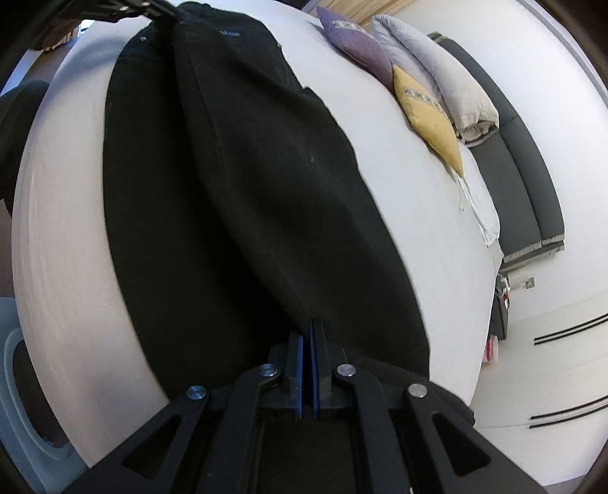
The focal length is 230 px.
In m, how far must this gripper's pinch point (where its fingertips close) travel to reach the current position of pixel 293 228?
0.065

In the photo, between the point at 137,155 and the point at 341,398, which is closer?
the point at 341,398

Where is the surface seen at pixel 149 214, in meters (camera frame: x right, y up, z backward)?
(-0.092, 0.029, -0.116)

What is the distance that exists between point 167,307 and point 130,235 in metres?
0.047

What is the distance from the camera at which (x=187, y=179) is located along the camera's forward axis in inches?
5.21

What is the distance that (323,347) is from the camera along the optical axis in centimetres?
9.5

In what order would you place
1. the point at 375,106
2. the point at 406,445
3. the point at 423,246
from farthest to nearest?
1. the point at 375,106
2. the point at 423,246
3. the point at 406,445

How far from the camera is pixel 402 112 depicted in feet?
2.252

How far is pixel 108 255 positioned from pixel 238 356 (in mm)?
98

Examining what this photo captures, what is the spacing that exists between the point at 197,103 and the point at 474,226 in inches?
42.65

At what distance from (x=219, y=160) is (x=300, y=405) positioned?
0.457ft

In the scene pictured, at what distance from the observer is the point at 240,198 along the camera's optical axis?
13.6cm

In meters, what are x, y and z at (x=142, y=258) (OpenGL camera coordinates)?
(-0.091, 0.002, -0.110)

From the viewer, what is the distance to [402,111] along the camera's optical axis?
2.278ft

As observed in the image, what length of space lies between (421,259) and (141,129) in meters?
0.383

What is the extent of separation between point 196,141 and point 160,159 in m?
0.028

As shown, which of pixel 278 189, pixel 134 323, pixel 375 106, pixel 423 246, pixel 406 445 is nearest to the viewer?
pixel 406 445

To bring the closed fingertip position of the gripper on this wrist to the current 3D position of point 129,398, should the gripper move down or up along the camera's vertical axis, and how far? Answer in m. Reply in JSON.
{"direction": "down", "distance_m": 0.038}

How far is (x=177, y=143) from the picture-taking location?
0.132 metres

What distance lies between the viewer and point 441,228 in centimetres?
45.0

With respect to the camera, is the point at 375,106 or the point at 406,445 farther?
the point at 375,106

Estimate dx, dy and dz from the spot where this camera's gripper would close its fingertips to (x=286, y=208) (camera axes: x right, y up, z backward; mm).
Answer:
(-12, 72, -25)

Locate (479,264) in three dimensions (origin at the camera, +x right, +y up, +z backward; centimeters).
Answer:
(63.7, -1.0, -66.9)

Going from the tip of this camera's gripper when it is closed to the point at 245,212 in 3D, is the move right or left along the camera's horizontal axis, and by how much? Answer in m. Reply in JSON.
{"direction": "left", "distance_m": 0.036}

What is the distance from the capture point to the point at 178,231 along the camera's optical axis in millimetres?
124

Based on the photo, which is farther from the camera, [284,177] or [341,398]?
[284,177]

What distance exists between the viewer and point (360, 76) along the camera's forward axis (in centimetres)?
54.4
